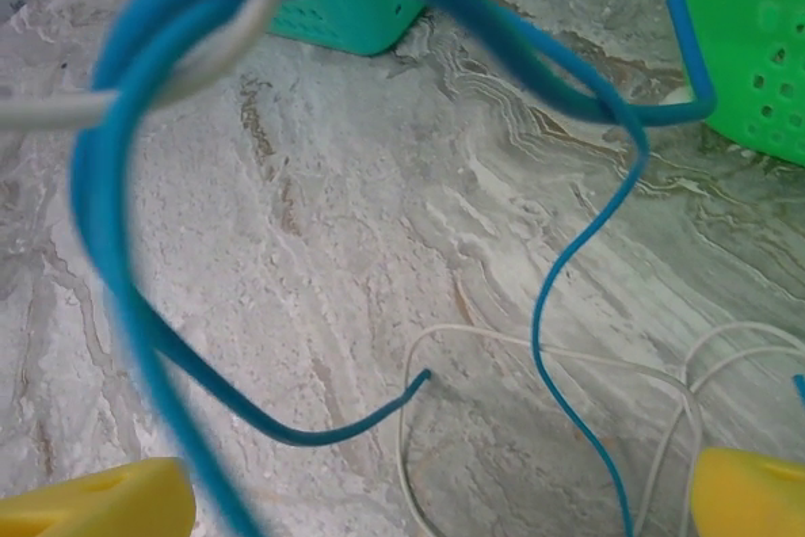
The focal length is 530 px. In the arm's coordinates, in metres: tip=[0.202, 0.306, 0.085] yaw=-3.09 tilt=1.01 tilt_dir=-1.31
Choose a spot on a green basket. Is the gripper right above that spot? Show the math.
Green basket: pixel (778, 16)
Spot straight below the gripper: (519, 518)
Gap right in the picture ≈ 0.080 m
Gap up in the picture ≈ 0.087 m
Picture right, in the arm's axes = (cos(yaw), sin(yaw)) = (cos(-3.09), sin(-3.09)) = (-0.999, -0.052)
Picture up, in the arm's axes = (-sin(yaw), cos(yaw)) = (0.052, -0.999)
Move = gap right × picture right + gap up × picture up = 0.080 × (-0.999, -0.052) + 0.087 × (0.052, -0.999) = (-0.075, -0.091) m
Target = tip + move = (0.202, 0.306) + (-0.075, -0.091) = (0.127, 0.215) m
Distance to move = √((-0.075)² + (-0.091)²) = 0.118 m
Lined up (within 0.02 m)? 0.118 ≥ 0.02, so no
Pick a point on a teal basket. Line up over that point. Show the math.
Teal basket: pixel (359, 23)
Spot straight below the gripper: (519, 518)
Gap right in the picture ≈ -0.044 m
Gap up in the picture ≈ 0.201 m
Picture right, in the arm's axes = (cos(yaw), sin(yaw)) = (cos(-3.09), sin(-3.09)) = (-0.999, -0.052)
Picture up, in the arm's axes = (-sin(yaw), cos(yaw)) = (0.052, -0.999)
Move = gap right × picture right + gap up × picture up = -0.044 × (-0.999, -0.052) + 0.201 × (0.052, -0.999) = (0.054, -0.199) m
Target = tip + move = (0.202, 0.306) + (0.054, -0.199) = (0.256, 0.107) m
Distance to move = √(0.054² + (-0.199)²) = 0.206 m
Lined up before the move (within 0.02 m)? 0.206 ≥ 0.02, so no
